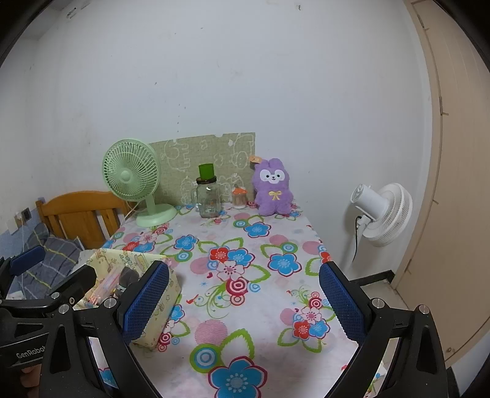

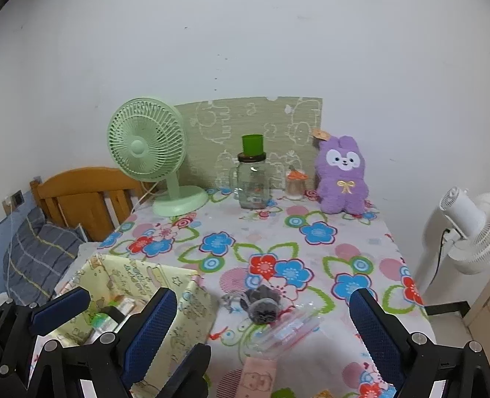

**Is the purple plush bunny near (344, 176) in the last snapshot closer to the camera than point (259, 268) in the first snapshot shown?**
no

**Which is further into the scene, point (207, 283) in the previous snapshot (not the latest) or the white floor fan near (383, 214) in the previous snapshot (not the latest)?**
white floor fan near (383, 214) in the previous snapshot (not the latest)

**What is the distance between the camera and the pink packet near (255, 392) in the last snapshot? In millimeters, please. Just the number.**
184

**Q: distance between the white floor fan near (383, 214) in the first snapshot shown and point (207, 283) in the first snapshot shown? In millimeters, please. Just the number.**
696

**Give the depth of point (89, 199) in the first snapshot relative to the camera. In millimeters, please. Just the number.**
729

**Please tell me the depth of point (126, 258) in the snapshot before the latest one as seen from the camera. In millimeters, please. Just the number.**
334

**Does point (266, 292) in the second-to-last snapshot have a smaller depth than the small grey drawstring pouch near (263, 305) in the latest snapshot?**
no

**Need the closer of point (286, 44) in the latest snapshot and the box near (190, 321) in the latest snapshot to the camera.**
box near (190, 321) in the latest snapshot

